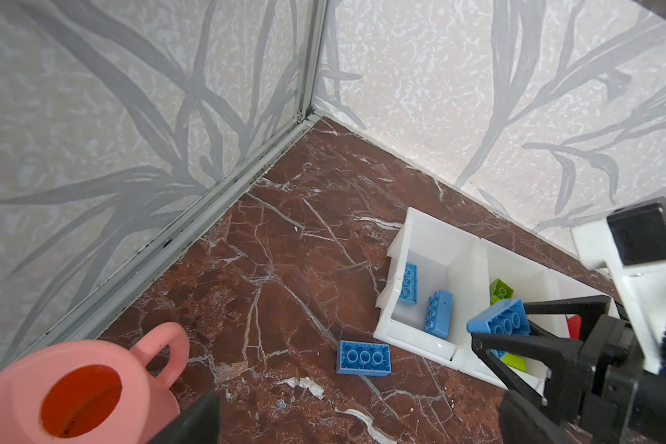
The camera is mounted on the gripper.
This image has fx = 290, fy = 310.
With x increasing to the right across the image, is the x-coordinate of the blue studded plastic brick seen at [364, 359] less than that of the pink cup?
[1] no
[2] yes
1
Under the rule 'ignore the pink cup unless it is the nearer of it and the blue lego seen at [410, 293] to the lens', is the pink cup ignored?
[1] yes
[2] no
2
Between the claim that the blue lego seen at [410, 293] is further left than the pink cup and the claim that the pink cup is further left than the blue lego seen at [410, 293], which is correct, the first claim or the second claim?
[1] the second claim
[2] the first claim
1
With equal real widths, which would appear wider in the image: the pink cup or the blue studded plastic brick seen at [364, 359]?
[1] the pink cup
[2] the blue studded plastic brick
1
